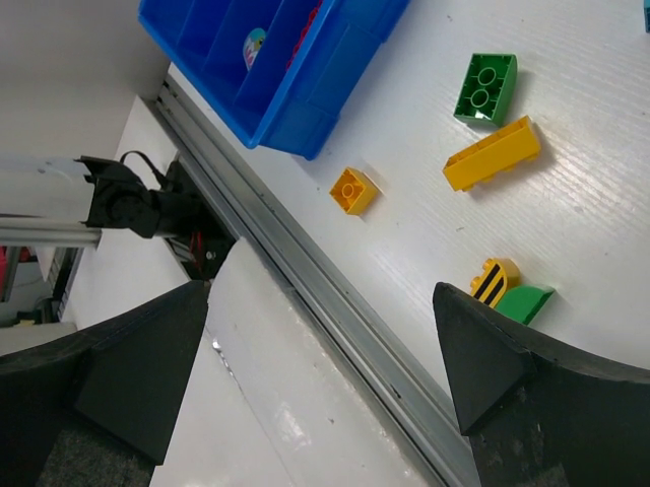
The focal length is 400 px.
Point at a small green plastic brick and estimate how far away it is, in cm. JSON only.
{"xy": [491, 80], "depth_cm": 29.5}
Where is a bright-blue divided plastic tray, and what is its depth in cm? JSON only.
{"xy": [276, 107], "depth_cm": 34.3}
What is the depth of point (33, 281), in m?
2.202
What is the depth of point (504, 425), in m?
0.088
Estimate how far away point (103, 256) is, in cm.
77.9
